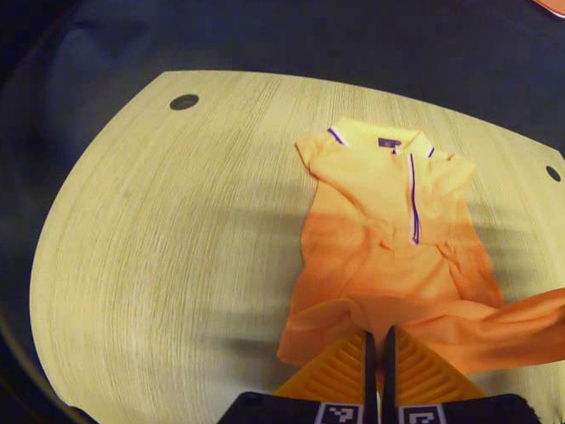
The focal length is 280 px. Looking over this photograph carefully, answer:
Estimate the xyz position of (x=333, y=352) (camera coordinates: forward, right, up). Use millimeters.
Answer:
(112, 19, -75)

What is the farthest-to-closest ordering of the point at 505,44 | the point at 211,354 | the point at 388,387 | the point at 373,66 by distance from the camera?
the point at 373,66 > the point at 505,44 > the point at 211,354 > the point at 388,387

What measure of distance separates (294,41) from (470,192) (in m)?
0.47

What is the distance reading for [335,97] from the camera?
50.3cm

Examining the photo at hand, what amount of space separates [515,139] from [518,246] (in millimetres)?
393

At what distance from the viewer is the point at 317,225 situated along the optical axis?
31.6 centimetres

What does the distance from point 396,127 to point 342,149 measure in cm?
11.5

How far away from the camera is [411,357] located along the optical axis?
0.314ft

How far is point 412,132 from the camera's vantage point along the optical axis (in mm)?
402

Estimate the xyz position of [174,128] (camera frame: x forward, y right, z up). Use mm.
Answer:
(451, -210, 165)

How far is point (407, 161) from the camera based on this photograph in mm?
370

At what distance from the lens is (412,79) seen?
450 millimetres

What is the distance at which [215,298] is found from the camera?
26.5 centimetres

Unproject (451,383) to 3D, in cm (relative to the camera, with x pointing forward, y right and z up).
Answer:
(6.8, 5.6, -7.6)

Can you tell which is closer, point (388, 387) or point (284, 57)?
point (388, 387)

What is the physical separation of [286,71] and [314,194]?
1.186 feet

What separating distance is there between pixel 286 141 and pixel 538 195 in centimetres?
51.1

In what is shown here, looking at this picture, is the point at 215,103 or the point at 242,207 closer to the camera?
the point at 242,207

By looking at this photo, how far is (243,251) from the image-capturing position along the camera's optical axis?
0.991ft

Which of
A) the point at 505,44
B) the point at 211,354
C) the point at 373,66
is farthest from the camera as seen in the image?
the point at 373,66

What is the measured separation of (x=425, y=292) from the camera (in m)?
0.26

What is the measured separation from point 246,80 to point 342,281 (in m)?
0.52

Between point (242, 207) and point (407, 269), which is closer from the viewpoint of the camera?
point (407, 269)
